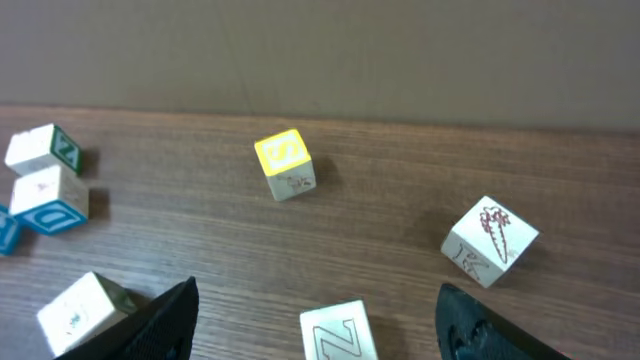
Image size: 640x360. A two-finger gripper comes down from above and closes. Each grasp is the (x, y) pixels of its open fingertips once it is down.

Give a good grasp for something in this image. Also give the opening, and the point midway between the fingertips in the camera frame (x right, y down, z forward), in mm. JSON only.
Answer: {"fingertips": [[429, 221], [535, 285]], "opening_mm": 61, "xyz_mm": [90, 40, 179]}

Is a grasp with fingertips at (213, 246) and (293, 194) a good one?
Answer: No

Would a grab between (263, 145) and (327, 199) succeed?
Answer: Yes

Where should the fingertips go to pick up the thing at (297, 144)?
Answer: [[252, 186], [323, 160]]

